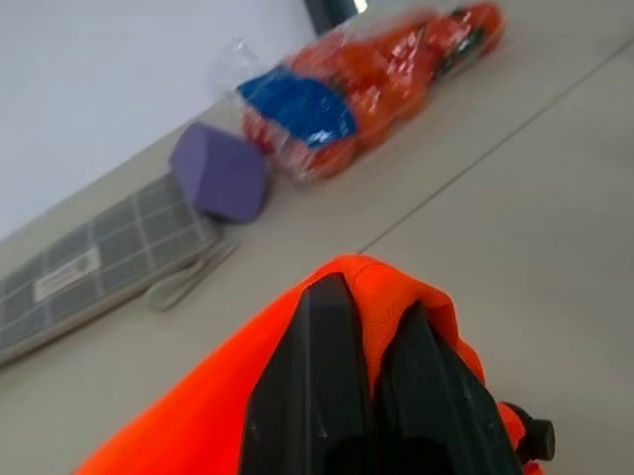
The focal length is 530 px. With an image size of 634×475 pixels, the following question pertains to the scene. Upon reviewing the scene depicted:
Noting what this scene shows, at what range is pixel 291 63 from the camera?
1.393 ft

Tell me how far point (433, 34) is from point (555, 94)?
0.366ft

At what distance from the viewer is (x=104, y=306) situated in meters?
0.352

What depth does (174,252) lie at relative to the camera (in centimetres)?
35.9

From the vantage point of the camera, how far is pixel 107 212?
424mm

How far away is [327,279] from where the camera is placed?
8.8 cm

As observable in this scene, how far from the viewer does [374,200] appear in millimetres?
345

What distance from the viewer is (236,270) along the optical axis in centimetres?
34.1

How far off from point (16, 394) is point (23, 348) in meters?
0.034

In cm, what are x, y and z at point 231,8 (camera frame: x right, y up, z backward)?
(-14.5, 38.7, -89.3)

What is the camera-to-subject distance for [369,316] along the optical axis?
7.5 centimetres

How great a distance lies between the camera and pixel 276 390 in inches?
2.68

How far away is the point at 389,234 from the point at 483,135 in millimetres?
106

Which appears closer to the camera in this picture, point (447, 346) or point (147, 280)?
point (447, 346)

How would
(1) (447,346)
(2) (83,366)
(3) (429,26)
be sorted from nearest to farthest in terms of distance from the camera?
(1) (447,346), (2) (83,366), (3) (429,26)

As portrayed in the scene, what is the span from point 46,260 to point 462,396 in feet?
1.349

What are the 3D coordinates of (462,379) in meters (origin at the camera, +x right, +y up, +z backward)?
(0.018, -0.018, -0.067)

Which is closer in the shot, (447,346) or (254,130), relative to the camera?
(447,346)

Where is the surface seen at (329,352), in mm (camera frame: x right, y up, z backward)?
(2, -15, -69)

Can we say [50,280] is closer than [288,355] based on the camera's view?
No

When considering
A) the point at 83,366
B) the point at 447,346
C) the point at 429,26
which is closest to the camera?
the point at 447,346

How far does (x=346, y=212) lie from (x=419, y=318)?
0.273m

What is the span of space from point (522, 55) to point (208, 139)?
0.256 meters
